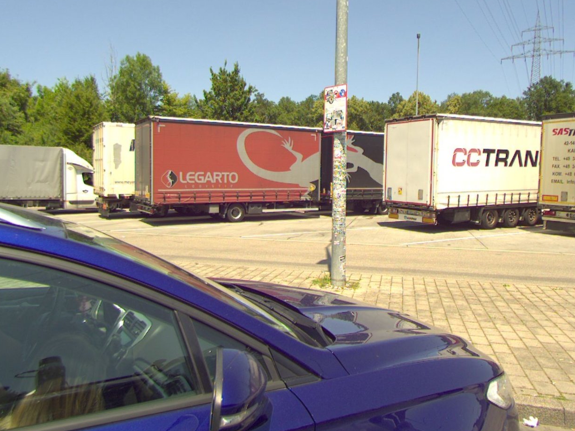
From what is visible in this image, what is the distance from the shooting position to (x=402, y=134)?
55.5 feet

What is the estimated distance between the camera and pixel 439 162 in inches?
633

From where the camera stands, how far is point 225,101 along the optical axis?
1691 inches

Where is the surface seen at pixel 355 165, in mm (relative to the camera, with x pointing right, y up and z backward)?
(3271, 2348, -22309)

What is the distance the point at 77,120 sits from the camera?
118ft

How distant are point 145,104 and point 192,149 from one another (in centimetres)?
2459

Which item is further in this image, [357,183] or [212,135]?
[357,183]

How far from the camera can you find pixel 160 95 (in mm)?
42219

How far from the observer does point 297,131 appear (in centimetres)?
2037

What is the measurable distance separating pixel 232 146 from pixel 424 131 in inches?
299

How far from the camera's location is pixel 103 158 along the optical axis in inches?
764

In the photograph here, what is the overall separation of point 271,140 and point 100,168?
7.38 meters

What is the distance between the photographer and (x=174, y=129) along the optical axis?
17.5 m

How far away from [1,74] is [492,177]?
44721 mm

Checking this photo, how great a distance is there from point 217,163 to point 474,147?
386 inches

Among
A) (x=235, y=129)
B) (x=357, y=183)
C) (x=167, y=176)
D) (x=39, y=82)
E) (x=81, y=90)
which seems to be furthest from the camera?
(x=39, y=82)

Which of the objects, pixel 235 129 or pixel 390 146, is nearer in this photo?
pixel 390 146

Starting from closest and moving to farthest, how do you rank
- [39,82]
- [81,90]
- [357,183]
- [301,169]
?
1. [301,169]
2. [357,183]
3. [81,90]
4. [39,82]

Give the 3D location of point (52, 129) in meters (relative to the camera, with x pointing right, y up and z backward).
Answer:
(-18.78, 6.63, -36.27)

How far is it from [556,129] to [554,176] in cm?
155

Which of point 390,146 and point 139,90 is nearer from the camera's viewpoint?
point 390,146

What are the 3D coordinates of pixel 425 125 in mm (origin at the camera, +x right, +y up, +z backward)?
(4777, 3018, -16003)

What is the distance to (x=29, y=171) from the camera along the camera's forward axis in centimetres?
2127
